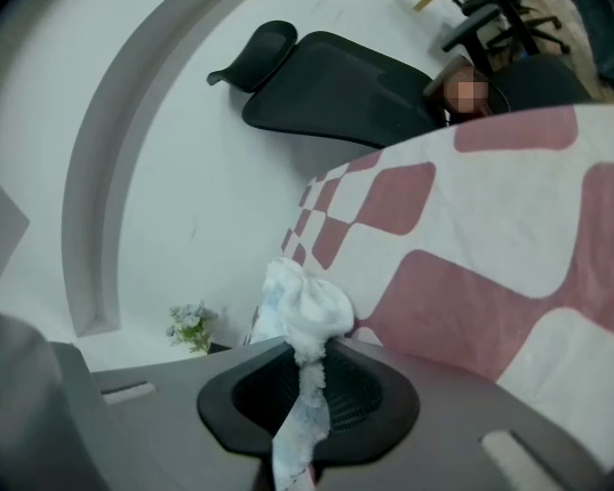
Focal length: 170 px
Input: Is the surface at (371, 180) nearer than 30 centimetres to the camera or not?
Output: Yes.
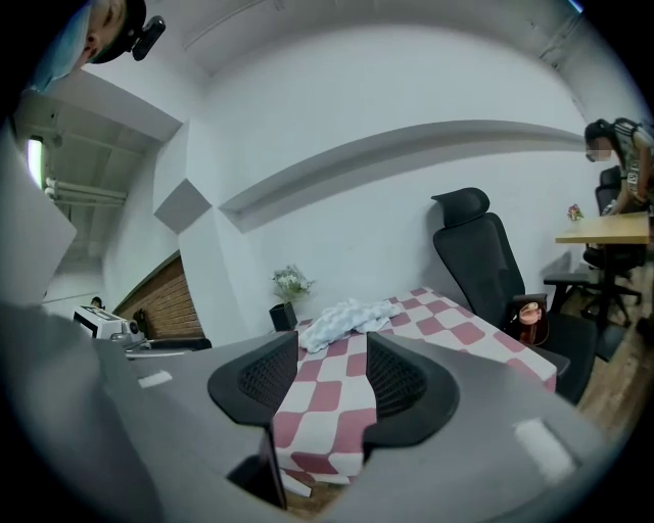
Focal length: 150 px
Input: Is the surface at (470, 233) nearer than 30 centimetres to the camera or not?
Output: No.
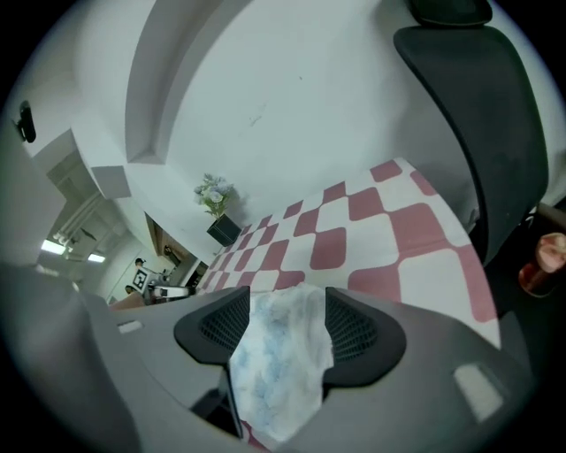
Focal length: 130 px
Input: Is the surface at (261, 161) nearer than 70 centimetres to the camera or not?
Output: Yes.
